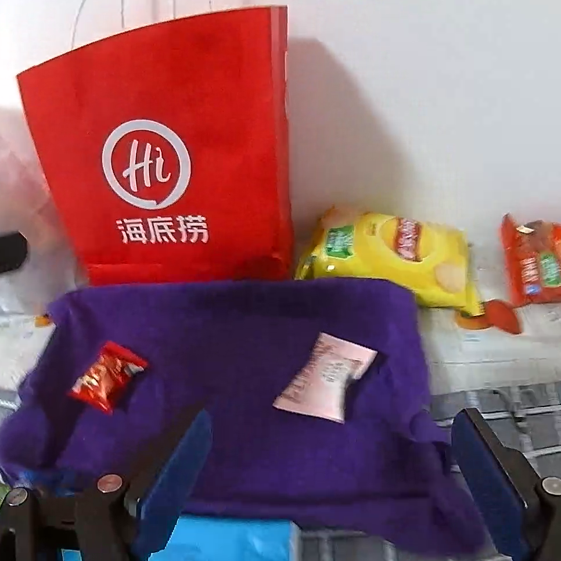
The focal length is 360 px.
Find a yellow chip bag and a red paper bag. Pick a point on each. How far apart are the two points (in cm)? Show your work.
Yellow chip bag: at (395, 258), depth ≈ 35.3 cm
Red paper bag: at (163, 154), depth ≈ 24.0 cm
Gap across the image ≈ 20.9 cm
Depth gap = 35.3 - 24.0 = 11.3 cm
Straight-line distance = sqrt(gap across the image^2 + depth gap^2) = sqrt(20.9^2 + 11.3^2) = 23.8 cm
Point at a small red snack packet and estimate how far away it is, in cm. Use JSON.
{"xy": [108, 377], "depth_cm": 25.4}
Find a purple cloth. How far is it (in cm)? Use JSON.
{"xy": [238, 432], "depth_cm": 25.5}
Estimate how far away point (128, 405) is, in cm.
26.0
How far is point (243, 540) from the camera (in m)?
0.157
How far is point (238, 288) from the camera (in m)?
0.323
